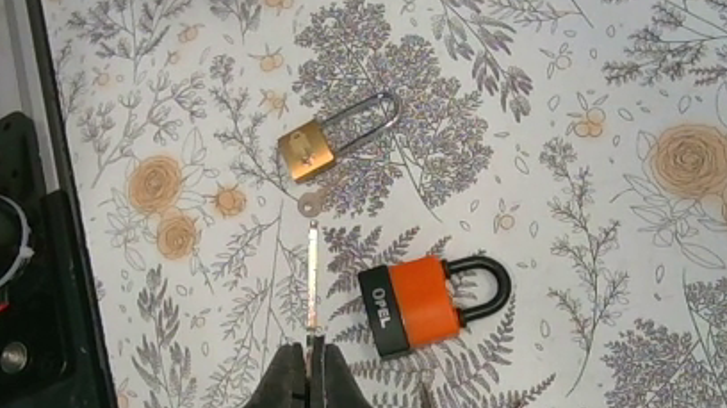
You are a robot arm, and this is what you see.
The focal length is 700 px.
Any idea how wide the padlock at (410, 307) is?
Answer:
4.1 centimetres.
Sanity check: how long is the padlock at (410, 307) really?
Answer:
7.3 centimetres.
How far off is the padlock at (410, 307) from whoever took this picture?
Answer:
34.2 centimetres.
